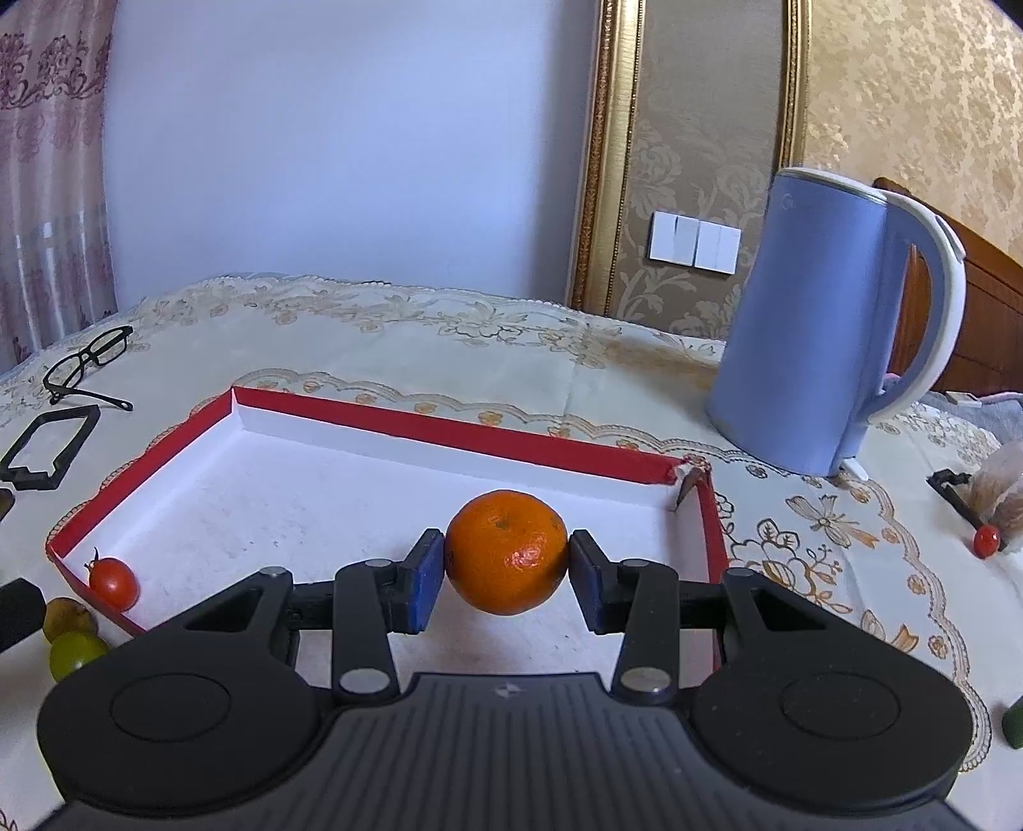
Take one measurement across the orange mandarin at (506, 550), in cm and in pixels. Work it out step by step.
Actual span ≈ 3.9 cm
Endpoints: (503, 615), (509, 489)
Span in the image = √((509 − 503)² + (615 − 489)²) = 126 px
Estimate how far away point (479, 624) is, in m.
0.202
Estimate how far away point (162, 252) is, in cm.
91.2
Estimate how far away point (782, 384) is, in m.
0.317
